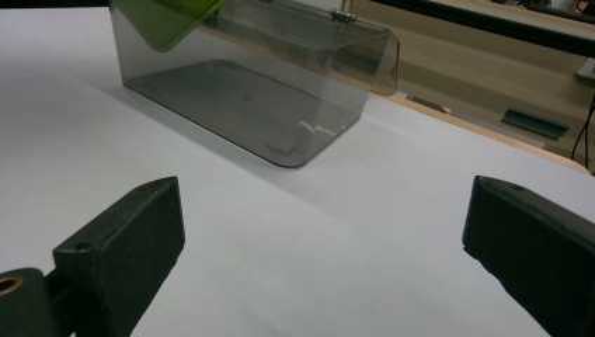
distance from camera to the spot at pixel 446,304 (inches) ... 7
closer to camera (the spot at pixel 298,79 vs the spot at pixel 251,17) ... spot at pixel 298,79
distance camera to the spot at pixel 547,82 (inches) ... 44
viewer distance to the spot at pixel 279,291 (inches) ... 6
the spot at pixel 545,68 z-depth (inches) ... 43
range to the spot at pixel 23,174 (inches) ... 8
